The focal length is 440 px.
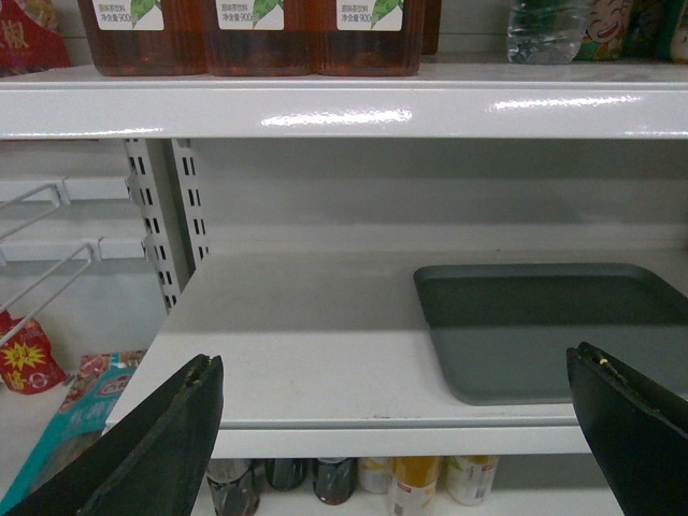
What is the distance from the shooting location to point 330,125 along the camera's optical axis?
25.0cm

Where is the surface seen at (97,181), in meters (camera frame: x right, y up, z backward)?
(-0.348, 0.119, -0.586)

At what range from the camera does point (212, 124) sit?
0.245 m

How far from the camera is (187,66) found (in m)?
0.286

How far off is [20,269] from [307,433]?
1.743 ft

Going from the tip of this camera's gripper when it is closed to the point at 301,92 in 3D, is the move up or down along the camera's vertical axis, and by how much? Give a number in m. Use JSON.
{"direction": "up", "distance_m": 0.119}

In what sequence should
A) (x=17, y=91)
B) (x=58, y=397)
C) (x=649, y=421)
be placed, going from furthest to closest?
(x=58, y=397), (x=17, y=91), (x=649, y=421)

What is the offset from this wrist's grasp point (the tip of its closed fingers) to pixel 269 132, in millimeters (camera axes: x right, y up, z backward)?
(-58, 101, -149)

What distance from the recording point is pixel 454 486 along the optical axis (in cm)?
60.9

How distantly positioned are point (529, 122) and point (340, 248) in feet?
1.473

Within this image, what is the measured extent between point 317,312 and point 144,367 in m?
0.205

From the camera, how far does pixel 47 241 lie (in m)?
0.622

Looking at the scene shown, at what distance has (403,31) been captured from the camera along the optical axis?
10.96 inches

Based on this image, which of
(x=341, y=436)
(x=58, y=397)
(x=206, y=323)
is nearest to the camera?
(x=341, y=436)

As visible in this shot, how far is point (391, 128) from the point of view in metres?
0.255

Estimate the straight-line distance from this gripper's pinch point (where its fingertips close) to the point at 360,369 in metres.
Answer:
0.370

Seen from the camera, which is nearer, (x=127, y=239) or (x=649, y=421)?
(x=649, y=421)

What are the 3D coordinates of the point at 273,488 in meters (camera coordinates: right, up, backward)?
(-0.120, -0.324, -0.640)

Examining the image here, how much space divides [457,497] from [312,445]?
1.077ft

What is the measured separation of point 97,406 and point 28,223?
0.290m

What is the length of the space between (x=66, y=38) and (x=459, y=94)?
1.494ft

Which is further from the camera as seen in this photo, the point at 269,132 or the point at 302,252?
the point at 302,252

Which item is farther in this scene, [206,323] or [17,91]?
[206,323]

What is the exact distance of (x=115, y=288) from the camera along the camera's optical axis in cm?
67.7

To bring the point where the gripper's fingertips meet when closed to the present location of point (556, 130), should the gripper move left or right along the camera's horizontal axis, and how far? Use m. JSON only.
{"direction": "right", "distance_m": 0.113}

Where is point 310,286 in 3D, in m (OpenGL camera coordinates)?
(-0.063, -0.025, -0.611)

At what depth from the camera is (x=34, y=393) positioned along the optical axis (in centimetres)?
73.5
